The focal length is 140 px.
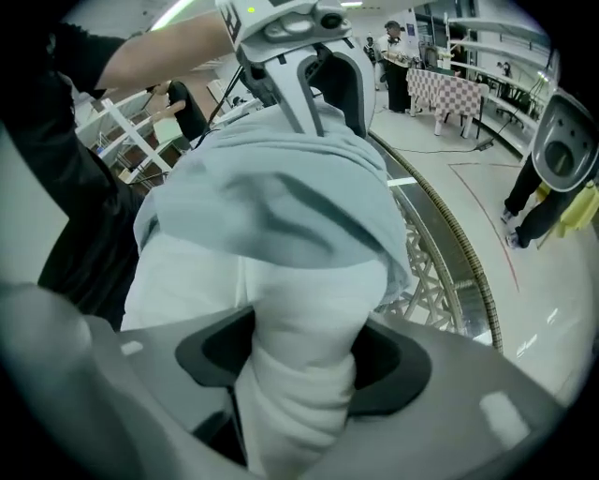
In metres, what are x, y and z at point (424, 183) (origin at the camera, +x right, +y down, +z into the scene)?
(0.220, -0.101, 0.188)

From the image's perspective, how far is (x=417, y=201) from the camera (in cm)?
19.0

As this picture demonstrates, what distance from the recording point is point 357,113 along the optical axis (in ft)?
0.364

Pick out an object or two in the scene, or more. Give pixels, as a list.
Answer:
- checked cloth (449, 90)

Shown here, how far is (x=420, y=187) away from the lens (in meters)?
0.195

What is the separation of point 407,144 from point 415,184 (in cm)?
170.4

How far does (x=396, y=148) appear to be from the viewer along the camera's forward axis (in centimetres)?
119.5

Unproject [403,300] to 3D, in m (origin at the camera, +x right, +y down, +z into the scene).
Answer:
(0.131, 0.074, 0.145)

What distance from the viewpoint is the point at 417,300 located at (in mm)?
137

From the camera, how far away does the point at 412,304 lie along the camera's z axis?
13.8 centimetres

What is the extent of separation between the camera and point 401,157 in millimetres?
235

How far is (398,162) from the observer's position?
0.238 meters
